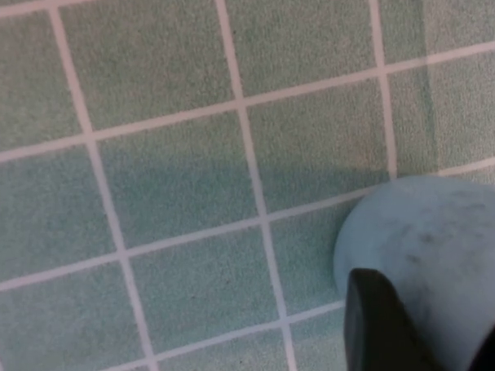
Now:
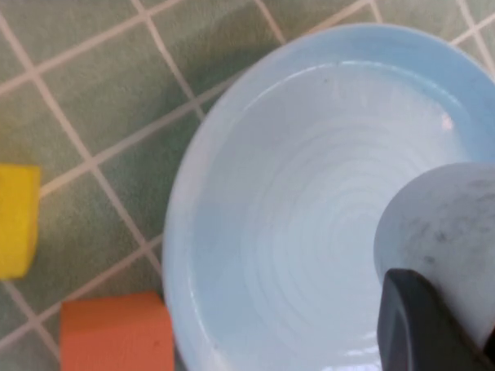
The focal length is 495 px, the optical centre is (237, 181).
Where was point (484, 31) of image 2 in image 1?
out of view
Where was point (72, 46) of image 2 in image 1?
out of view
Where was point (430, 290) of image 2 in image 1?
on the gripper
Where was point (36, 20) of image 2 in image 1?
out of view
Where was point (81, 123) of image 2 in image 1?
out of view
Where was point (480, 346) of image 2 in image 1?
on the gripper
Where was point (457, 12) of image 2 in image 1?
out of view
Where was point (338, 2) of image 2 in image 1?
out of view
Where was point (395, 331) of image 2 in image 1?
on the gripper
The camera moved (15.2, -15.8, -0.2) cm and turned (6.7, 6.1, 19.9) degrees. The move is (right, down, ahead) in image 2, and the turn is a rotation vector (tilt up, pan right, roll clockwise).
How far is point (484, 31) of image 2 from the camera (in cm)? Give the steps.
Same point in image 1: out of view, so can't triangulate
Estimated depth ≈ 27.1 cm
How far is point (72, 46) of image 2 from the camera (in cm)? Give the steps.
Same point in image 1: out of view, so can't triangulate
Estimated depth ≈ 21.0 cm
